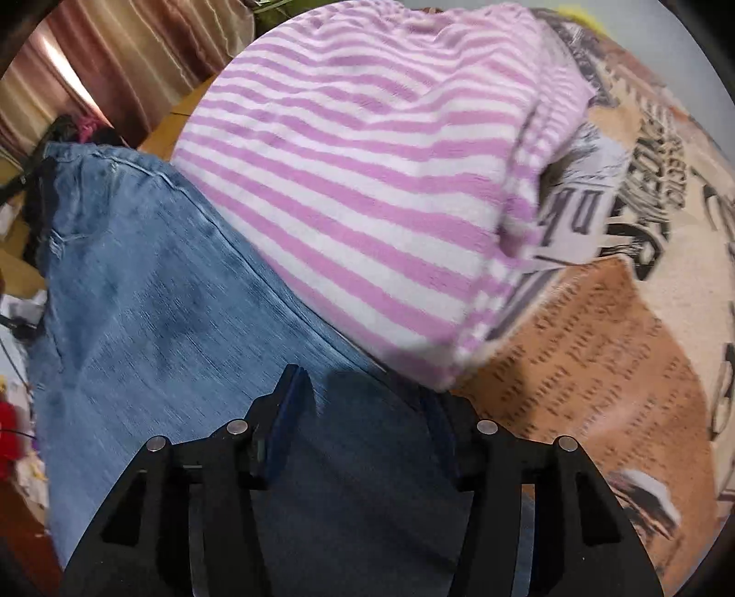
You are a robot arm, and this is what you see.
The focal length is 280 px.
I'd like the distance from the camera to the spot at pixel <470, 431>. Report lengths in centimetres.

6.6 centimetres

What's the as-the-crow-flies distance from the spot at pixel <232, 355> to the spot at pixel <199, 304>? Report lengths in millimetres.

29 millimetres

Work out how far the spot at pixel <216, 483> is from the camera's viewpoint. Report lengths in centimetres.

4.7 centimetres

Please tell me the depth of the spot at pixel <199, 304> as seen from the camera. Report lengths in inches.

4.5 inches

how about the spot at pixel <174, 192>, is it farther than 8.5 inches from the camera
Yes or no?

no

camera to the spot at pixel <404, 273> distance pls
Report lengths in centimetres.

8.6 centimetres

